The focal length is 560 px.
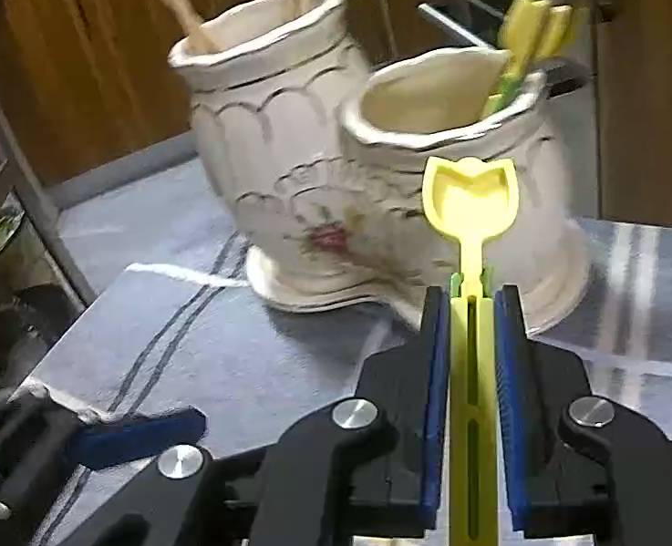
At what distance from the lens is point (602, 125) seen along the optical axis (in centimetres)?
60.8

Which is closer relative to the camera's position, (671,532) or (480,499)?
(671,532)

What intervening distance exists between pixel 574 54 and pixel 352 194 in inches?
20.56

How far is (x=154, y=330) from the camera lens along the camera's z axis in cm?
34.0

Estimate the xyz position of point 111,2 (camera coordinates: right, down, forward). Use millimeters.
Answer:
(-660, -695, 1338)

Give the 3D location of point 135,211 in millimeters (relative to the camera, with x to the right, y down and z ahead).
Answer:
(-593, -154, 1568)

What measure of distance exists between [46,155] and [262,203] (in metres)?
1.626

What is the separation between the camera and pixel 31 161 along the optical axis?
1.571m

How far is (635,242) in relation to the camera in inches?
10.59

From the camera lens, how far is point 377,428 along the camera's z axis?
3.28 inches

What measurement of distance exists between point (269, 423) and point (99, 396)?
117 millimetres

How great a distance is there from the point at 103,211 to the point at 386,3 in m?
1.060

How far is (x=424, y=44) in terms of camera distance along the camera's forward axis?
1291 millimetres

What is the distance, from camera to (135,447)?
0.669ft

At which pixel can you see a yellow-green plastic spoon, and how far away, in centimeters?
(471, 202), 14.7 centimeters

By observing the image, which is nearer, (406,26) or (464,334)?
(464,334)

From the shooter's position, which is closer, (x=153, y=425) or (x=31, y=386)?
(x=153, y=425)

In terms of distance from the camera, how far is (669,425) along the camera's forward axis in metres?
0.195
